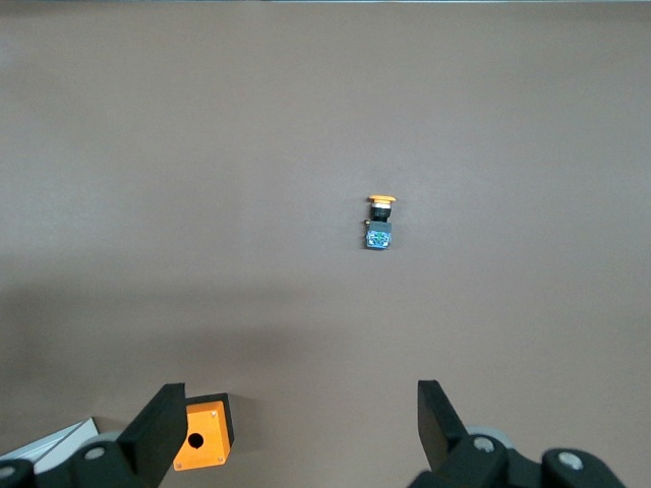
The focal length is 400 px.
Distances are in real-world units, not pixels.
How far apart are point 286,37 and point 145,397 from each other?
0.591 m

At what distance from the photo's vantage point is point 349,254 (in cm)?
60.2

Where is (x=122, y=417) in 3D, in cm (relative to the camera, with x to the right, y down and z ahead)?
(-31.8, 26.6, 60.4)

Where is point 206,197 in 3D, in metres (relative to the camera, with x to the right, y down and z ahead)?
(-0.183, -0.073, 0.597)

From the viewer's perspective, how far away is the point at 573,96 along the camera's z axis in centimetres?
59.8

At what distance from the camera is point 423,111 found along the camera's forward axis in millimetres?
596

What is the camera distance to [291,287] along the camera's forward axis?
1.976 ft

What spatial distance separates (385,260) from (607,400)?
41.6 cm

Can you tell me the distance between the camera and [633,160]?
602mm

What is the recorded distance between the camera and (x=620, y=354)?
61.1 cm

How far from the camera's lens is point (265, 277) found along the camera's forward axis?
60.1 cm

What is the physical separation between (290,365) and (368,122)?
390mm

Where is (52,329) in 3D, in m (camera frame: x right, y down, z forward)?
(-0.423, 0.130, 0.599)

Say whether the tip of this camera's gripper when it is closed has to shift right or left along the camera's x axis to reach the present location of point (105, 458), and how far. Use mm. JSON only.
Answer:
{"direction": "left", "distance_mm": 47}

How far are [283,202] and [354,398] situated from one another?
1.052 feet

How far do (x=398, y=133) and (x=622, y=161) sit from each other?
350 mm

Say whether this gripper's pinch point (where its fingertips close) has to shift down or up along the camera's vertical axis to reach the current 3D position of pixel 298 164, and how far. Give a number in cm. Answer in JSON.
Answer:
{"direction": "up", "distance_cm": 18.3}

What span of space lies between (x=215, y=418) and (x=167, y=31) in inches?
22.55

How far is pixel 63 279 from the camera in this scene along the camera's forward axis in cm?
59.7

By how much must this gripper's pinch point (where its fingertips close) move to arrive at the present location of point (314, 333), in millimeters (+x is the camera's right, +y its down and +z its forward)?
(-9, 76, 441)

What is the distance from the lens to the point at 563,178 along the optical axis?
1.976 feet

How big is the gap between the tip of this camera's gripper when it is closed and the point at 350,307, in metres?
0.444
